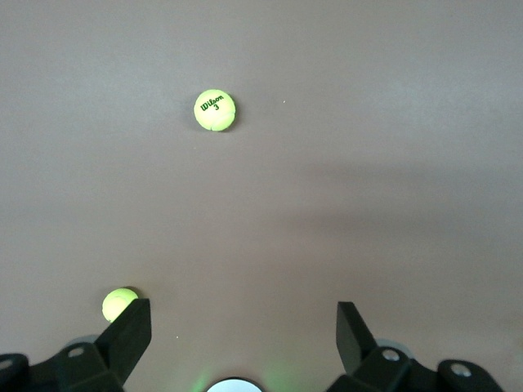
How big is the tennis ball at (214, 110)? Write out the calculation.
Real span ≈ 6.6 cm
Opposite edges: (214, 90), (214, 131)
Span in pixels = 131 - 90 = 41 px
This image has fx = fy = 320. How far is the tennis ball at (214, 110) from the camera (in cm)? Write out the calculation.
Depth = focal length * real span / span in pixels = 320 * 6.6 / 41 = 51.5 cm
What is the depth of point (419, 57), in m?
0.560
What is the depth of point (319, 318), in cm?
67.1
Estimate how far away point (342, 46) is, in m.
0.553
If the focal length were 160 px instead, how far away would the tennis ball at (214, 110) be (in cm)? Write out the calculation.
Depth = focal length * real span / span in pixels = 160 * 6.6 / 41 = 25.8 cm
